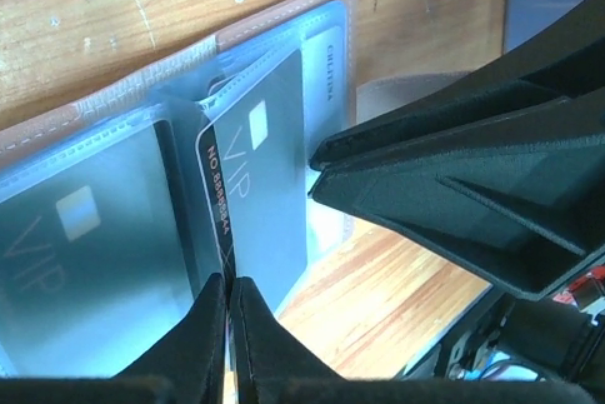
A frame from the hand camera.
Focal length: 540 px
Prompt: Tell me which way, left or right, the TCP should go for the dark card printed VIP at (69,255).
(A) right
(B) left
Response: (B)

